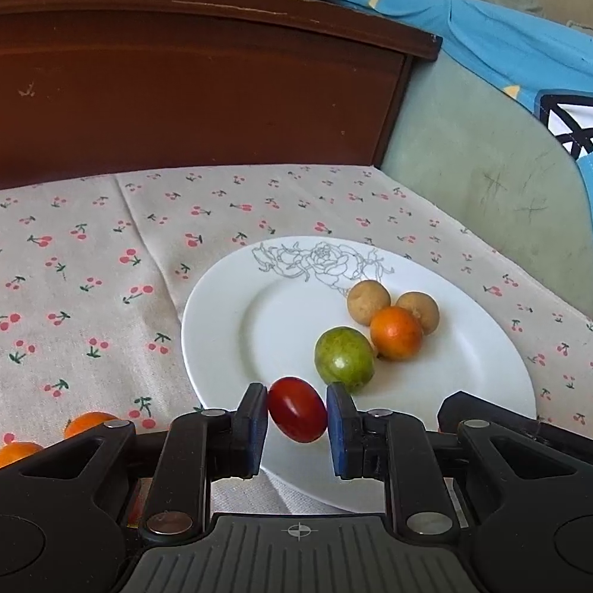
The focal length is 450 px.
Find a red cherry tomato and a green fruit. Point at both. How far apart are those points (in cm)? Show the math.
Red cherry tomato: at (296, 409), depth ≈ 13.7 cm
Green fruit: at (344, 359), depth ≈ 20.4 cm
Difference across the image ≈ 2.2 cm
Depth difference = 20.4 - 13.7 = 6.7 cm
Distance = √(difference across the image² + depth difference²) = √(2.2² + 6.7²) = 7.1 cm
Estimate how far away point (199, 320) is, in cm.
21.7
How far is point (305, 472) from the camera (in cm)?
16.5
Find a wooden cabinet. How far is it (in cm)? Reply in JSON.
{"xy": [176, 77], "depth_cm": 33.1}
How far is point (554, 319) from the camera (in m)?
0.310
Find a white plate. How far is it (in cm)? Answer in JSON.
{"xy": [253, 327], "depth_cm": 23.4}
